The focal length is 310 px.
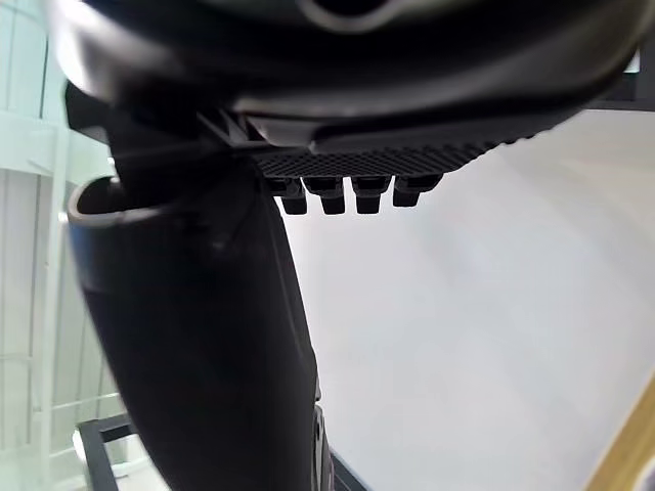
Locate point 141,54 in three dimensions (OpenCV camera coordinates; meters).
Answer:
(-0.025, -0.025, 0.040)

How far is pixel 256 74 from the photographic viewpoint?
0.042 m

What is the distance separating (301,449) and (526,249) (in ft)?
0.944

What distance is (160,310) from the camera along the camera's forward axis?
0.047 meters

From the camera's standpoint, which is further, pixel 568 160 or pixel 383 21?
pixel 568 160

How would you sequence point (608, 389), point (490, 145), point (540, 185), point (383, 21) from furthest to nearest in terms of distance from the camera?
point (540, 185)
point (608, 389)
point (490, 145)
point (383, 21)

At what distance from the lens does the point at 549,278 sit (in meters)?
0.271

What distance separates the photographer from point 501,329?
296 mm

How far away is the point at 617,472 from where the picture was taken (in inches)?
8.89

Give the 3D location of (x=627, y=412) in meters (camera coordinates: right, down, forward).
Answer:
(0.224, 0.123, 0.226)

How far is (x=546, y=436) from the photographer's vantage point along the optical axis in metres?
0.262

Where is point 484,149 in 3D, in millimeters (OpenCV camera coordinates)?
(32, -21, 64)

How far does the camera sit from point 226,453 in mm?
62

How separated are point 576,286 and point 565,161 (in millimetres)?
109

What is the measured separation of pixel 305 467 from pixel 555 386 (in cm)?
27.8

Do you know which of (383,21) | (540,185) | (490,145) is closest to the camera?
(383,21)

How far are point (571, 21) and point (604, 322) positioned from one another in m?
0.290

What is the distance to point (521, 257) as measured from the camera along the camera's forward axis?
0.288m

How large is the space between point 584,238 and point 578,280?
3.5 centimetres

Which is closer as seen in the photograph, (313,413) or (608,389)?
(313,413)

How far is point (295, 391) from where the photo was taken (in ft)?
0.222

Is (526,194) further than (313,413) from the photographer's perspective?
Yes

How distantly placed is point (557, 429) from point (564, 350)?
0.067m
